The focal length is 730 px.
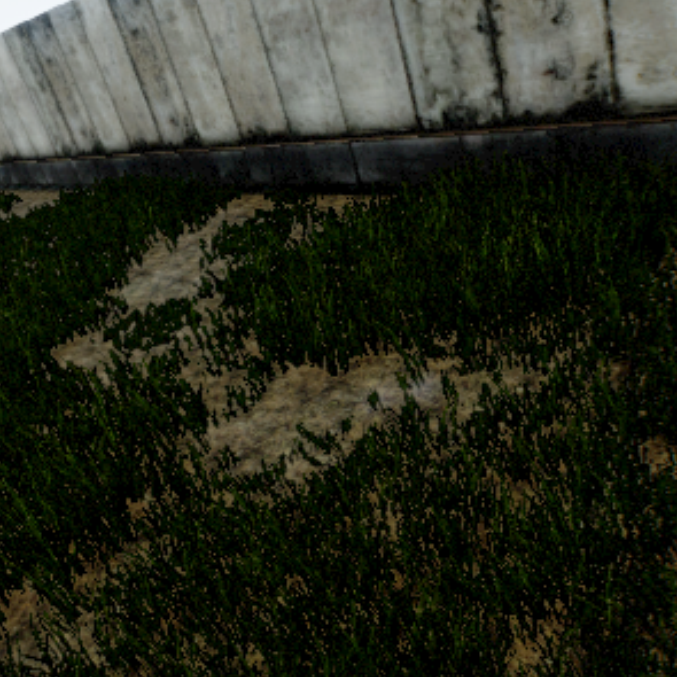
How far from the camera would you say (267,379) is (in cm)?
663

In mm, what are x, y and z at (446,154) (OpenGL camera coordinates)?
(1271, 2255, -9146)

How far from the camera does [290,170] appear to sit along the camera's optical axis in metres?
11.3

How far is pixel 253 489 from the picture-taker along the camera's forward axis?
17.0ft

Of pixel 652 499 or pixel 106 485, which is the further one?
pixel 106 485

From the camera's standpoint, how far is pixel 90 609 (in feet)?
14.9

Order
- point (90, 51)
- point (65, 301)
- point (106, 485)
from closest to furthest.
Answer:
point (106, 485)
point (65, 301)
point (90, 51)

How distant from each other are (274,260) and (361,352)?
2158mm

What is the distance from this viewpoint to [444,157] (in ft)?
30.1

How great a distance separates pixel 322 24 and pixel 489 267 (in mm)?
4871

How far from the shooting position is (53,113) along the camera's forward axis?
1587cm

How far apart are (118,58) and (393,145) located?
6344 mm

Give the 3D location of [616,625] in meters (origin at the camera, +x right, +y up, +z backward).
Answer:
(1.20, -1.26, -3.42)

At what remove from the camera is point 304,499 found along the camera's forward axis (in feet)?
15.2

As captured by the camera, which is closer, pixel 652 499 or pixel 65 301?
pixel 652 499

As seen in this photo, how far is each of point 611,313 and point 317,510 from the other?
2.55 meters

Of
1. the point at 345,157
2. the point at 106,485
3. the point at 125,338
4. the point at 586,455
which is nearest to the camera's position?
the point at 586,455

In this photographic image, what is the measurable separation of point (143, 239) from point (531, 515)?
8309 mm

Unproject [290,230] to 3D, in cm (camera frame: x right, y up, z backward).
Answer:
(-69, 148, -992)

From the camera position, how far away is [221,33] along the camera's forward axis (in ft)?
35.3

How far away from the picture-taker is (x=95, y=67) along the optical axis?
44.9ft

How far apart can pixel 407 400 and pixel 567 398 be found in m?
1.10

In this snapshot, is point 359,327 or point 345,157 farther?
point 345,157
